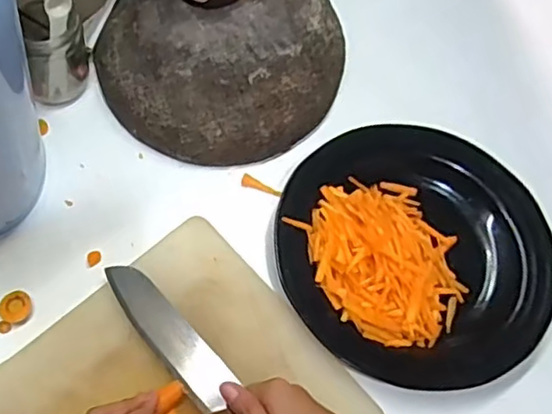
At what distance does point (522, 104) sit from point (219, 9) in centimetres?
30.7

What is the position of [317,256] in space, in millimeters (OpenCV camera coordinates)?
(31, 41, 526)

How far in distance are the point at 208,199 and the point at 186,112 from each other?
8.1cm

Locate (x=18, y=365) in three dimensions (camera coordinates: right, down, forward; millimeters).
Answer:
(-203, 126, 451)

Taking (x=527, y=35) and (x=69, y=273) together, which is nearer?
(x=69, y=273)

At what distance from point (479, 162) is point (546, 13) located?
0.742ft

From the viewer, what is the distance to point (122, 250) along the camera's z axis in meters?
0.522

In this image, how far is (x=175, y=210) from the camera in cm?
55.0

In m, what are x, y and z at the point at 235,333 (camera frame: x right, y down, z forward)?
(-0.036, 0.104, 0.503)

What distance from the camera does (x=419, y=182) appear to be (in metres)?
0.586

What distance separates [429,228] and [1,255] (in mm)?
375

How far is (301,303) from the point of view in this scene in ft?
1.680

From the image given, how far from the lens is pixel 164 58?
0.534 m

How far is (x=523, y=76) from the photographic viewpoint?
66.8 centimetres

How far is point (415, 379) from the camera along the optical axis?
19.81 inches

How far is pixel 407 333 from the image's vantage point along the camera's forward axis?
521 millimetres

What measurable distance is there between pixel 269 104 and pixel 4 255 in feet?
0.882

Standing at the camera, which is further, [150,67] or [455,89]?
[455,89]

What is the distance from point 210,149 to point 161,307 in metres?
0.153

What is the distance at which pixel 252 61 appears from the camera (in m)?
0.550
